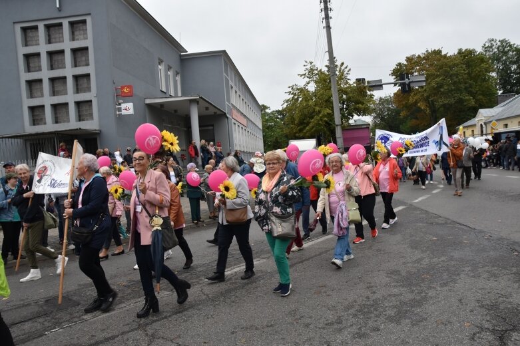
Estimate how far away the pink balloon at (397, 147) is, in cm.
865.6
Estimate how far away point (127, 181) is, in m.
6.10
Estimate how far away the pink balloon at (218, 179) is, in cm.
520.7
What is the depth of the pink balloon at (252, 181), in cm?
610.9
